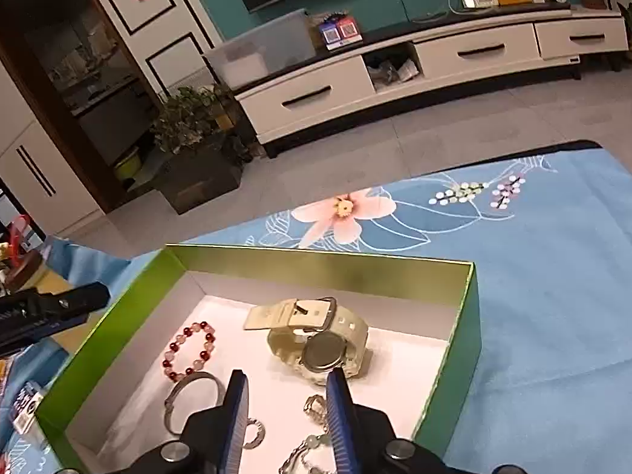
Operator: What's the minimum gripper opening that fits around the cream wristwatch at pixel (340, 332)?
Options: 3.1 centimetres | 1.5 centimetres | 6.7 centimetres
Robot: 6.7 centimetres
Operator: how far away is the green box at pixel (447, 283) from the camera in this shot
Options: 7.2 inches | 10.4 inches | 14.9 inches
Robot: 7.2 inches
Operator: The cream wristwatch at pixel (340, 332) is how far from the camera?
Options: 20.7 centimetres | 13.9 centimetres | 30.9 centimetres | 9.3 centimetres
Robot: 20.7 centimetres
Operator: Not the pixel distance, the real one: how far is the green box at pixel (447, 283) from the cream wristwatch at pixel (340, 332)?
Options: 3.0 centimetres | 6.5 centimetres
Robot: 6.5 centimetres
